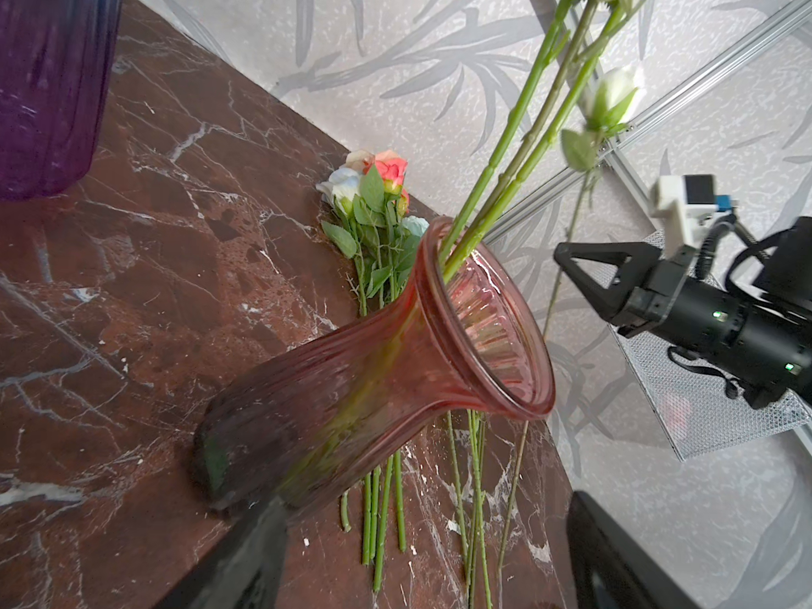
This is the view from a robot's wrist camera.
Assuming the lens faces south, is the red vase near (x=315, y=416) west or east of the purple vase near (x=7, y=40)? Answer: West.
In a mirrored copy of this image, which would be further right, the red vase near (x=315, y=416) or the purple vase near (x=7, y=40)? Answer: The purple vase.
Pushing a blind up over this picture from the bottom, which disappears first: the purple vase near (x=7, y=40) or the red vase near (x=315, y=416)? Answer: The red vase.
